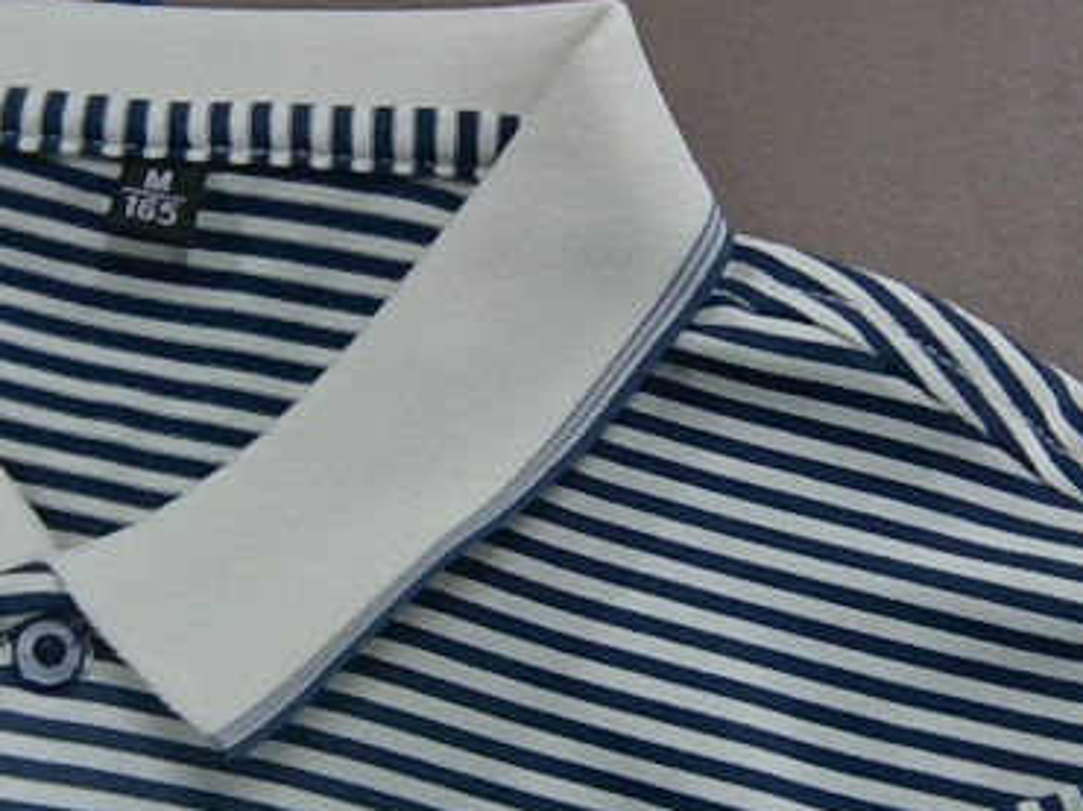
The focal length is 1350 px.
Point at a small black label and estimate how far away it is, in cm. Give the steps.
Position in the image: (153, 197)
Edges: (116, 191), (197, 205)
Size in pixels = sqrt((197 - 116)**2 + (205 - 191)**2) = 82 px
True size ~ 1.3 cm
Depth = focal length * true size / size in pixels = 1350 * 1.3 / 82 = 21.4 cm
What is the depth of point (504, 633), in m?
0.211
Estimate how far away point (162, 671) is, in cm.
20.2
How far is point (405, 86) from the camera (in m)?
0.221
